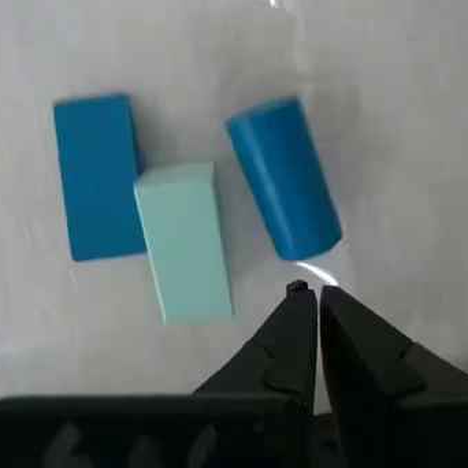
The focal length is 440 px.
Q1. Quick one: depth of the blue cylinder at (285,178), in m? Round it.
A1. Roughly 0.16 metres from the viewpoint.

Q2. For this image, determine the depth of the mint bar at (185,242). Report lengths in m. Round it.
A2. 0.17 metres, roughly.

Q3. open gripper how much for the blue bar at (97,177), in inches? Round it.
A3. It measures about 1 inch.

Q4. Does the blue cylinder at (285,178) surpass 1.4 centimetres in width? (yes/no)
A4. Yes

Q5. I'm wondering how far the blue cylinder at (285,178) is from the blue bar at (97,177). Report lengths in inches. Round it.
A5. They're about 3 inches apart.

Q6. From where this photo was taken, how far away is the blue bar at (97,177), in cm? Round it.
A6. The camera is 17 centimetres from the blue bar at (97,177).

